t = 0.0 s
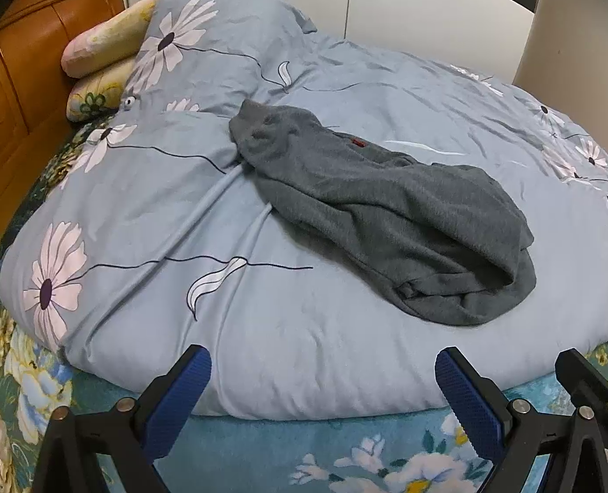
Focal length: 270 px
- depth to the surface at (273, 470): 17.8 cm
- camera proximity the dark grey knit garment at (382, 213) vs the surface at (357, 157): the dark grey knit garment at (382, 213)
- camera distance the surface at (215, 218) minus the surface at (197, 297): 5.9 cm
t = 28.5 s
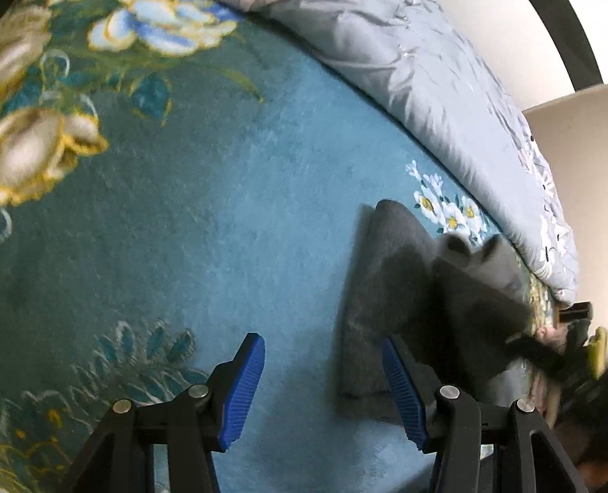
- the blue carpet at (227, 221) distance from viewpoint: 18.0 cm
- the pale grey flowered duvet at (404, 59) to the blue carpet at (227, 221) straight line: 31.0 cm
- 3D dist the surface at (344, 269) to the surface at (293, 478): 18.0 cm
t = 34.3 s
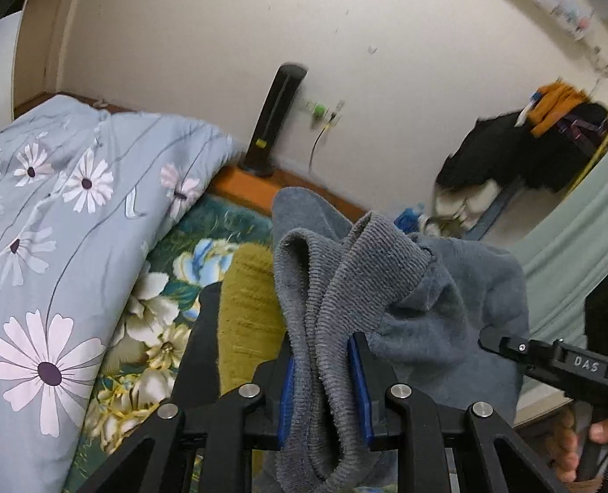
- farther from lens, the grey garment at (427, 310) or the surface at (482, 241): the surface at (482, 241)
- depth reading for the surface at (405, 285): 12.0 cm
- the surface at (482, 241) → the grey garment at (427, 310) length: 174.5 cm
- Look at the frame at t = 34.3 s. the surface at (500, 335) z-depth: 15.1 cm
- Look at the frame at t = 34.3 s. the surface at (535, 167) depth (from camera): 93.2 cm
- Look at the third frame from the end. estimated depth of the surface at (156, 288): 22.0 cm
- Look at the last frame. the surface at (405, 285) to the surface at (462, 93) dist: 158.5 cm
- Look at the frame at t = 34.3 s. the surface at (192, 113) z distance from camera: 158.2 cm
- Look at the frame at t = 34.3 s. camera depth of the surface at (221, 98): 149.0 cm
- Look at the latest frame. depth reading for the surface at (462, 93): 115.1 cm
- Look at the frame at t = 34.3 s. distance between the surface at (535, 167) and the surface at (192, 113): 203.0 cm
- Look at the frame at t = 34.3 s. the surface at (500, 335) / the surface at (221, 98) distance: 179.8 cm
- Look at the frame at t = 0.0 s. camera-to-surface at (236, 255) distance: 24.8 cm
